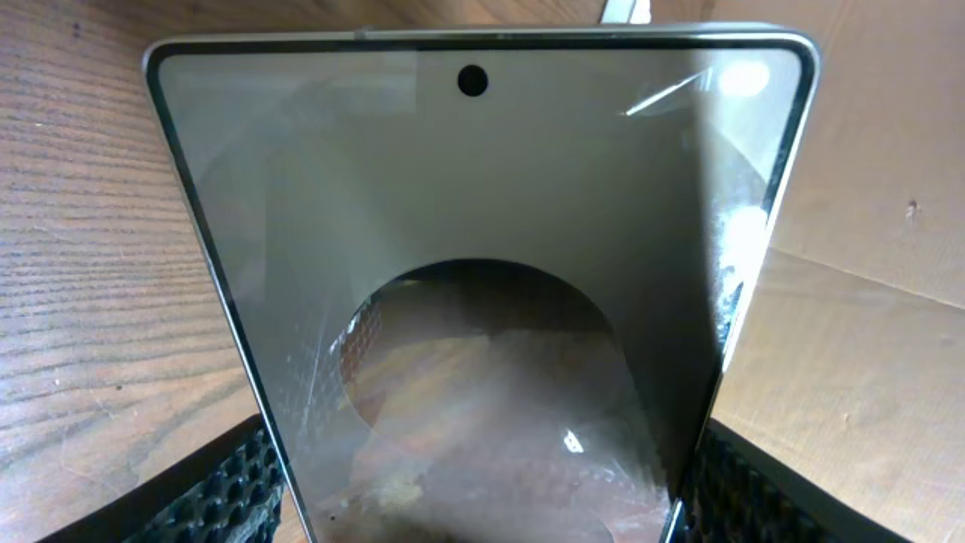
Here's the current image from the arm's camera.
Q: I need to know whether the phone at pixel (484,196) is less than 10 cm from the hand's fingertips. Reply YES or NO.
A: YES
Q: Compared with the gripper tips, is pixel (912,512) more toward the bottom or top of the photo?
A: bottom
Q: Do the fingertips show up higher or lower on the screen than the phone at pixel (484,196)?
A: lower
